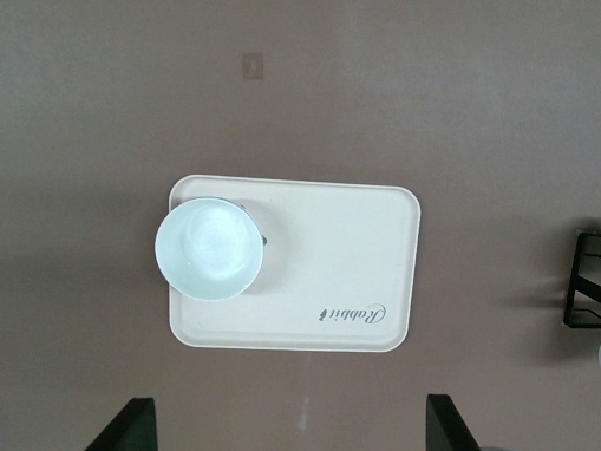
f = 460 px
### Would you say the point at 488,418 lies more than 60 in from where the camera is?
No.

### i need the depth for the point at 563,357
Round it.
Around 24 in.

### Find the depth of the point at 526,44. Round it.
Around 21 in.

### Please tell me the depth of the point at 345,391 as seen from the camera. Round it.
Around 24 in.

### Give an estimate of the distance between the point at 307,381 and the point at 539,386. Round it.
Around 13 in.

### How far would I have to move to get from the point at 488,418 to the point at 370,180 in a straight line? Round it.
Around 15 in.

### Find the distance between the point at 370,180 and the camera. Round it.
Around 22 in.

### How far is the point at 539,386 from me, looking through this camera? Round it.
Around 25 in.

